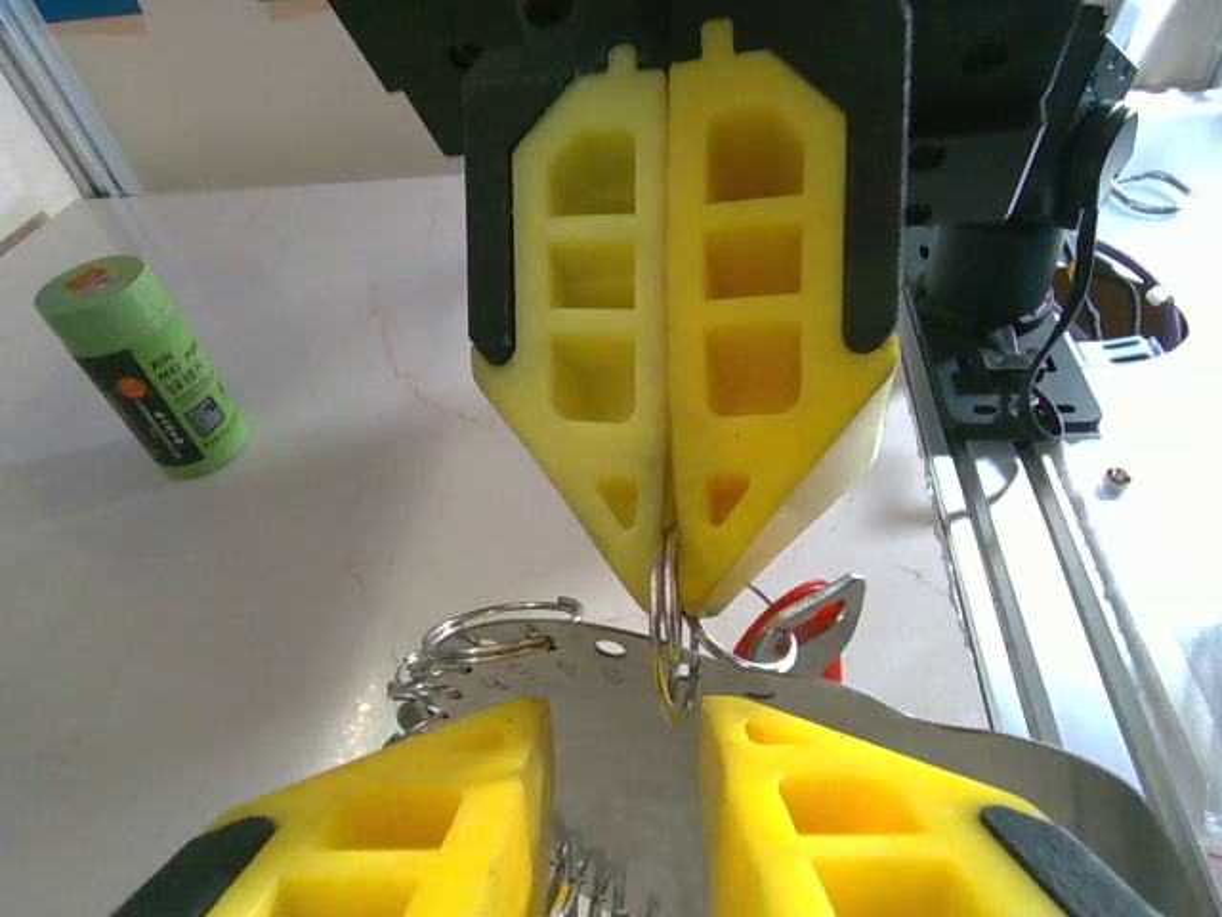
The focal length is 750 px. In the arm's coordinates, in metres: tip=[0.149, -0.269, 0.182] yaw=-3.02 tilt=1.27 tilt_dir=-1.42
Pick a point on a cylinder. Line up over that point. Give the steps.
Cylinder: pixel (144, 365)
Spot straight below the gripper: below the image
Error right in the image ≈ -0.235 m
Error up in the image ≈ 0.242 m
Image right, in the arm's axes = (cos(yaw), sin(yaw)) = (cos(-3.02), sin(-3.02)) = (-0.993, -0.121)
Image up, in the arm's axes = (-sin(yaw), cos(yaw)) = (0.121, -0.993)
Move = error right × image right + error up × image up = -0.235 × (-0.993, -0.121) + 0.242 × (0.121, -0.993) = (0.263, -0.212) m
Goal = tip + move = (0.149, -0.269) + (0.263, -0.212) = (0.412, -0.481) m
Length of the move = √(0.263² + (-0.212)²) = 0.338 m
Lined up before moving (within 0.02 m)? 0.338 ≥ 0.02, so no
